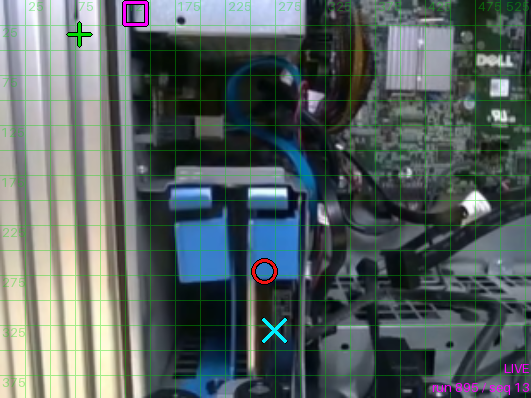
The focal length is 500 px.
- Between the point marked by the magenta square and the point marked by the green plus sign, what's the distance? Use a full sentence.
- The direct distance between the point marked by the magenta square and the point marked by the green plus sign works out to 19 centimeters.
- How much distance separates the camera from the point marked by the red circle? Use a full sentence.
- The camera depth at the point marked by the red circle is 21 centimeters.
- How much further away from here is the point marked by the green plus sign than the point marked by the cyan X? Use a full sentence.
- Behind the point marked by the cyan X, at a greater camera distance, sits the point marked by the green plus sign, by 13 centimeters.
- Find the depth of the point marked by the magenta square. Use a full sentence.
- In this image, the depth of the point marked by the magenta square is roughly 18 centimeters.
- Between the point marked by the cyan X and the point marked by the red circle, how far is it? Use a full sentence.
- The distance separating the point marked by the red circle and the point marked by the cyan X is roughly 3 centimeters.
